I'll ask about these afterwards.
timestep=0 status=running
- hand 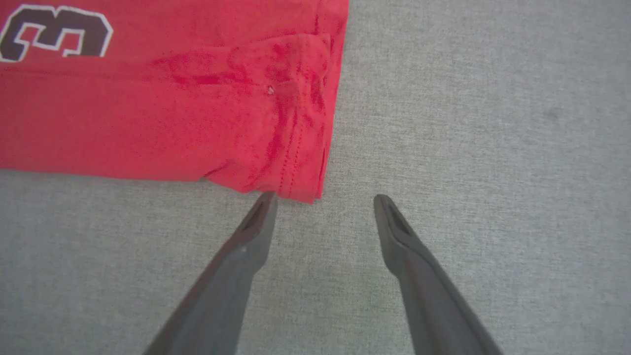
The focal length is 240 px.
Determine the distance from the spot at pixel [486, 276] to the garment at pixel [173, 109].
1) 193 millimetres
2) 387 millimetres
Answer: 1
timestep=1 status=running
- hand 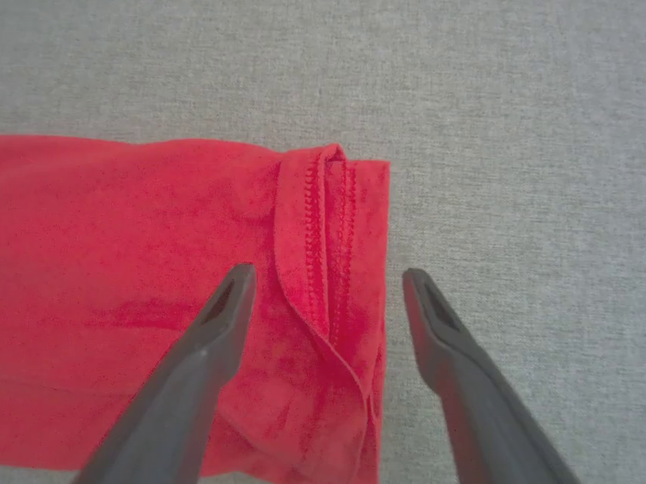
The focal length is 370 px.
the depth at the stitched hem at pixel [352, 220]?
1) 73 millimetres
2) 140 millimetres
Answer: 2
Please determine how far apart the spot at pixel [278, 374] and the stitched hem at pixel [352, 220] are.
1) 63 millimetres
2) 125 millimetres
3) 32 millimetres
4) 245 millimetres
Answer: 1
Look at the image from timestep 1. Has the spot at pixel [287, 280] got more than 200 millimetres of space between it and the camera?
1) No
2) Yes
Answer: 1
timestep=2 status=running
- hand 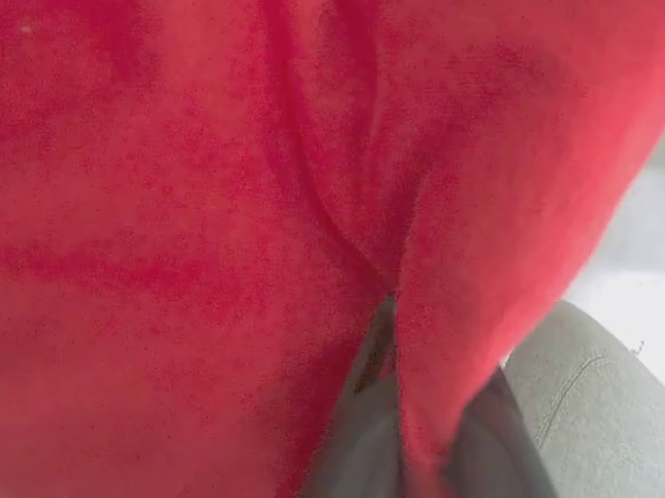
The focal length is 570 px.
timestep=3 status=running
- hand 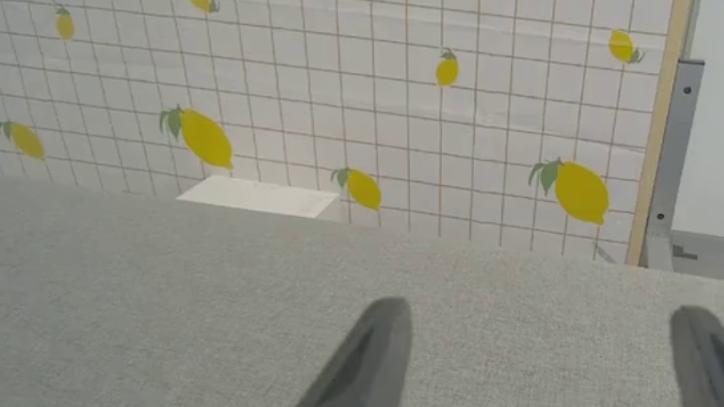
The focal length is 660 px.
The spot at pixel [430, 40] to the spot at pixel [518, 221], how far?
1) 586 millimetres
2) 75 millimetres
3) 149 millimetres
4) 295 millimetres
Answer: 4
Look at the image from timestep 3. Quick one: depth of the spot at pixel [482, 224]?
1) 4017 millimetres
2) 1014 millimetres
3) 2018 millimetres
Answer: 2
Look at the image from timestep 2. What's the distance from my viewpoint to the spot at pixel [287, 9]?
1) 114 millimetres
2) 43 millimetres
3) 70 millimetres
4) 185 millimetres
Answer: 1
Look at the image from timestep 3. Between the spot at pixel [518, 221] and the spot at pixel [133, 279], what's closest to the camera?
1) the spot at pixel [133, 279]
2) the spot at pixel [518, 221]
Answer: 1
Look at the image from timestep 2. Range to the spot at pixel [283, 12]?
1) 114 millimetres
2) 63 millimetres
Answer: 1
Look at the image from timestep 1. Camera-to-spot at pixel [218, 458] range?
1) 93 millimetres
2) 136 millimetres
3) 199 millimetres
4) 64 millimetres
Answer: 2
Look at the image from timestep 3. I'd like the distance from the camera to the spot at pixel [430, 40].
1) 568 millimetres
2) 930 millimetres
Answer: 2
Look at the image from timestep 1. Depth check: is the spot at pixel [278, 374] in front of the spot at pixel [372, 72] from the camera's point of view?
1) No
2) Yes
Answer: 2
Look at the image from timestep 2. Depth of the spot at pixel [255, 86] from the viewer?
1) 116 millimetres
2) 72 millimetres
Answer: 1
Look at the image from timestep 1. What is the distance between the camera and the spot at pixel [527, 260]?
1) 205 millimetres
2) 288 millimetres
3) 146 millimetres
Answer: 3
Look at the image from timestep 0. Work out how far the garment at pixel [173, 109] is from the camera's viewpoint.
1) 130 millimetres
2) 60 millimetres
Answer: 1
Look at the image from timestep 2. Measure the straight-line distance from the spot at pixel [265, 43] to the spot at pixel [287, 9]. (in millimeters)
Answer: 8 millimetres
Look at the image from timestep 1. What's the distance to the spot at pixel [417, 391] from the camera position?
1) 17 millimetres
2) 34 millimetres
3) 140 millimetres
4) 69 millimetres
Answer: 3
